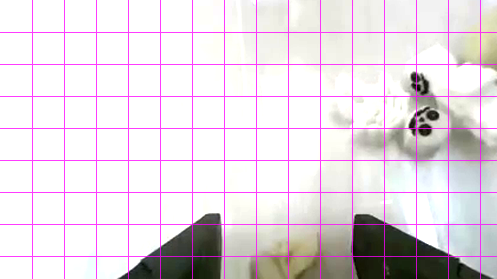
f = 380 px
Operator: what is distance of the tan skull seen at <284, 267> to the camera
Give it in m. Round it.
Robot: 0.11
